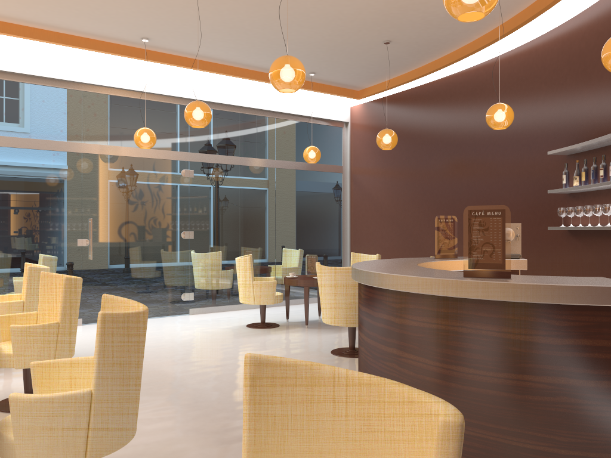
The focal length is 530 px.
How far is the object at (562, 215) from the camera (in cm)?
602.9
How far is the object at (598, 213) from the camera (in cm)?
538.3
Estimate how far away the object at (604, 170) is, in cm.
530.2
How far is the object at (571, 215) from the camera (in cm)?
587.2
